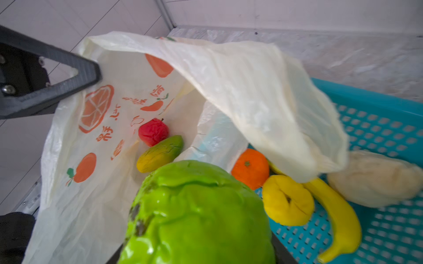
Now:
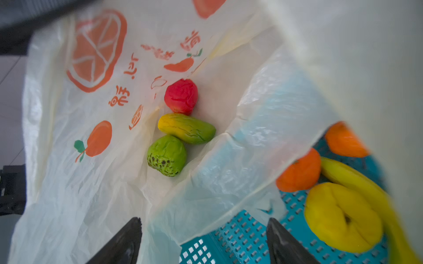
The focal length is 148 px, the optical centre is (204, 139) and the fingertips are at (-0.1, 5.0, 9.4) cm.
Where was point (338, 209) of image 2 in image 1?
[280, 192]
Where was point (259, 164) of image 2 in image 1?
[217, 162]
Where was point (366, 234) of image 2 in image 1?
[302, 206]
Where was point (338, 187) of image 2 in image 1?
[279, 176]
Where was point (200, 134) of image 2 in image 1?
[174, 145]
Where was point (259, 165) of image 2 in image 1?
[217, 163]
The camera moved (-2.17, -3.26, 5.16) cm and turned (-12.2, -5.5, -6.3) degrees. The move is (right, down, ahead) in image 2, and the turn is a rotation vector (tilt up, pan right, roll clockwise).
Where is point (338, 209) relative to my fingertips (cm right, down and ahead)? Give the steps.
Same point in image 1: (280, 192)
Lens distortion: small
With the camera's turn undone = (280, 192) rotated by (12.2, 5.5, 6.3) degrees = (289, 169)
Shift in x = 289 - 338 = -49 px
Pixels from centre = 289 - 204 = 85 px
Depth = (focal length * move right - pixels from centre * move ahead) / shift = (148 * (-2.17) - 85 * 5.16) / (-49) = (-321.16 - 438.6) / (-49) = -759.76 / (-49) = 15.5 cm
Right of the camera: about 14.1 cm
Down from the camera: about 6.8 cm
Offset = (right, down, depth) - fingertips = (14.1, 6.8, 15.5) - (-0.1, 5.0, 9.4) = (14.2, 1.8, 6.1) cm
Would closing now pinch that exact spot? no
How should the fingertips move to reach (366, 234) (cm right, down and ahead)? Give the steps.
Same point in image 1: (302, 206)
Lens distortion: small
With the camera's turn undone = (302, 206) rotated by (12.2, 5.5, 6.3) degrees = (309, 185)
Shift in x = 309 - 366 = -57 px
Pixels from centre = 309 - 204 = 105 px
Depth = (focal length * move right - pixels from centre * move ahead) / shift = (148 * (-2.17) - 105 * 5.16) / (-57) = (-321.16 - 541.8) / (-57) = -862.96 / (-57) = 15.1 cm
Right of the camera: about 16.6 cm
Down from the camera: about 9.0 cm
Offset = (right, down, depth) - fingertips = (16.6, 9.0, 15.1) - (-0.1, 5.0, 9.4) = (16.7, 4.0, 5.7) cm
Would closing now pinch that exact spot? no
